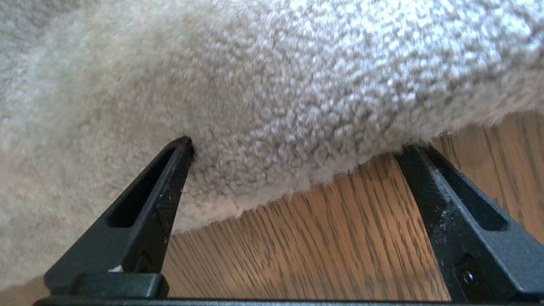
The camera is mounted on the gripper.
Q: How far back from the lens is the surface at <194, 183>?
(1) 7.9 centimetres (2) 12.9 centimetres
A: (2)
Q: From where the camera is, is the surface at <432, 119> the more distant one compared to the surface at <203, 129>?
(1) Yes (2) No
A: (2)
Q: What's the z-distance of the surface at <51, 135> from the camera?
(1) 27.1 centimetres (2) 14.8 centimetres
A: (2)
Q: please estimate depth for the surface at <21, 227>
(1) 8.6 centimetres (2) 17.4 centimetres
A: (2)
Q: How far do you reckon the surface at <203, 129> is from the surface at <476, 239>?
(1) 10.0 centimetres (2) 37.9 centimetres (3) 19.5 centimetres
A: (1)
